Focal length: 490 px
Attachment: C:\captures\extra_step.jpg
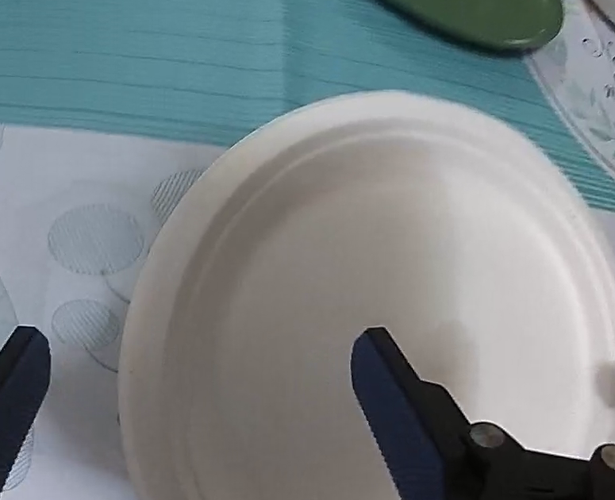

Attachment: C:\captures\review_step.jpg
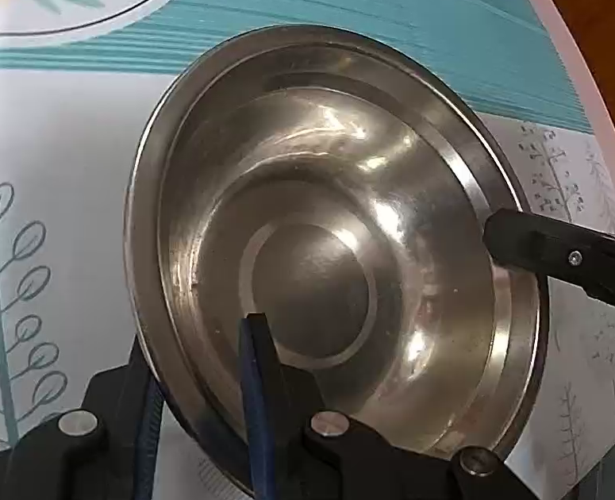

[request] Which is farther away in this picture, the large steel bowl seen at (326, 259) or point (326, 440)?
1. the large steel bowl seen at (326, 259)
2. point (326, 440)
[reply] 1.
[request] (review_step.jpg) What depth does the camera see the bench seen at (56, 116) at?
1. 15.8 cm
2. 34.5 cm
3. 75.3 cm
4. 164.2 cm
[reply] 1.
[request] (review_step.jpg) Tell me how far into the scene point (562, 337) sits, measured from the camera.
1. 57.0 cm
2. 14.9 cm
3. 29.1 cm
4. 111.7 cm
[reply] 3.
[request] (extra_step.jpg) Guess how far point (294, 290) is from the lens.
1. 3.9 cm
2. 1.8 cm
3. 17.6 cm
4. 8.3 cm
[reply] 3.
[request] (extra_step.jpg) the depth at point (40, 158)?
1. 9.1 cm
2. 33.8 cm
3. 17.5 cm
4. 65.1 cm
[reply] 3.
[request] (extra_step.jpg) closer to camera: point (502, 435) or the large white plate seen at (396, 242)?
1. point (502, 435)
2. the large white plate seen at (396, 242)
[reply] 1.
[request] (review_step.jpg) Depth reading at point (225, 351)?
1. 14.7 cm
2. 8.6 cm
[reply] 1.
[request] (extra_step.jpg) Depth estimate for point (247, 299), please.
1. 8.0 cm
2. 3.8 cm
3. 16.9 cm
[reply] 3.
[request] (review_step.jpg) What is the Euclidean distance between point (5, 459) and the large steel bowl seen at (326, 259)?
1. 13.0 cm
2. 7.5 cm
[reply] 1.
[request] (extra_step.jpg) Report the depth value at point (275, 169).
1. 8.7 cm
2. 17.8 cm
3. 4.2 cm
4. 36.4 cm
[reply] 2.
